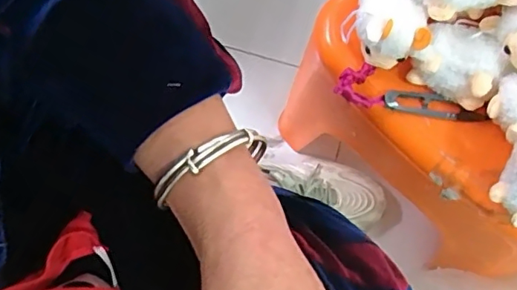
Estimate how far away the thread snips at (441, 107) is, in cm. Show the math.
Edge pixels: (382, 100), (486, 115)
Real span ≈ 9.7 cm
Span in pixels = sqrt((486 - 382)^2 + (115 - 100)^2) = 105 px
Focal length ≈ 540 px
Distance from the camera = focal length * real span / span in pixels = 540 * 9.7 / 105 = 49.9 cm
